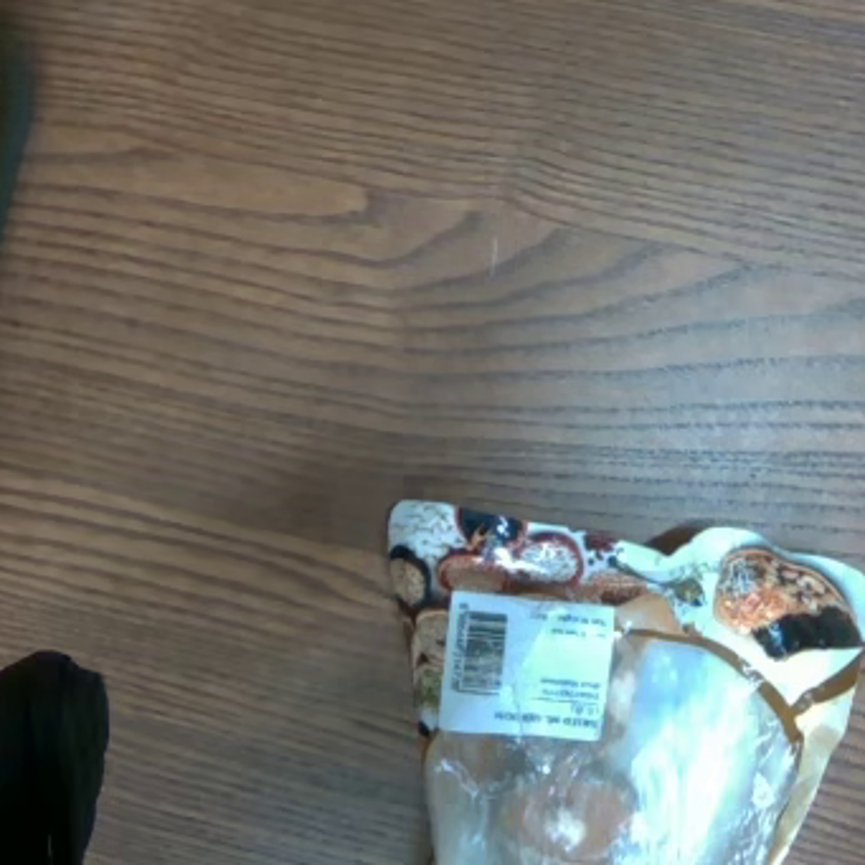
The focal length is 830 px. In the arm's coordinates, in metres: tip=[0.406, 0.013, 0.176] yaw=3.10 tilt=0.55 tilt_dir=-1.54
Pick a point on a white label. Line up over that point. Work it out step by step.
White label: pixel (526, 648)
Where the gripper would land: (505, 569)
Offset right in the image ≈ 0.006 m
Offset up in the image ≈ -0.022 m
Image right, in the arm's axes = (cos(yaw), sin(yaw)) = (cos(3.10), sin(3.10)) = (-0.999, 0.042)
Image up, in the arm's axes = (-sin(yaw), cos(yaw)) = (-0.042, -0.999)
Move = offset right × image right + offset up × image up = 0.006 × (-0.999, 0.042) + (-0.022) × (-0.042, -0.999) = (-0.005, 0.022) m
New position = tip + move = (0.406, 0.013) + (-0.005, 0.022) = (0.401, 0.035) m
Length of the move = √((-0.005)² + 0.022²) = 0.023 m
Lined up already (within 0.02 m)? 0.023 ≥ 0.02, so no
